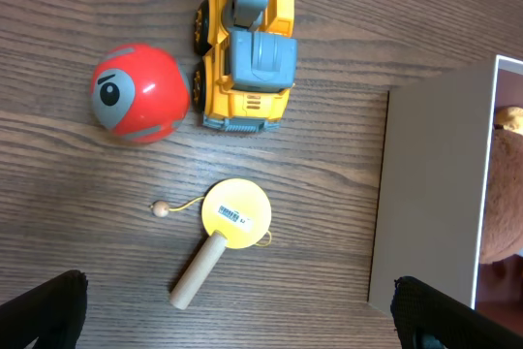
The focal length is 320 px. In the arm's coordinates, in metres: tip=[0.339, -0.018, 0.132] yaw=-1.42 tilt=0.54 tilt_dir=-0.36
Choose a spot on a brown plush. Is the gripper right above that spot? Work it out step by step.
Brown plush: pixel (518, 175)
Spot straight below the gripper: (186, 222)
Gap right in the picture ≈ 0.207 m
Gap up in the picture ≈ 0.035 m
Picture right, in the arm's axes = (cos(yaw), sin(yaw)) = (cos(-1.42), sin(-1.42)) = (0.150, -0.989)
Picture up, in the arm's axes = (-sin(yaw), cos(yaw)) = (0.989, 0.150)
Move = gap right × picture right + gap up × picture up = 0.207 × (0.150, -0.989) + 0.035 × (0.989, 0.150) = (0.066, -0.199) m
Goal = tip + move = (0.339, -0.018) + (0.066, -0.199) = (0.405, -0.217) m
Length of the move = √(0.066² + (-0.199)²) = 0.210 m
Lined up (within 0.02 m)? 0.210 ≥ 0.02, so no
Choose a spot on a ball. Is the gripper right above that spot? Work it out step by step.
Ball: pixel (139, 90)
Spot straight below the gripper: (186, 222)
Gap right in the picture ≈ -0.032 m
Gap up in the picture ≈ 0.080 m
Picture right, in the arm's axes = (cos(yaw), sin(yaw)) = (cos(-1.42), sin(-1.42)) = (0.150, -0.989)
Picture up, in the arm's axes = (-sin(yaw), cos(yaw)) = (0.989, 0.150)
Move = gap right × picture right + gap up × picture up = -0.032 × (0.150, -0.989) + 0.080 × (0.989, 0.150) = (0.074, 0.044) m
Goal = tip + move = (0.339, -0.018) + (0.074, 0.044) = (0.413, 0.026) m
Length of the move = √(0.074² + 0.044²) = 0.086 m
Lined up (within 0.02 m)? 0.086 ≥ 0.02, so no
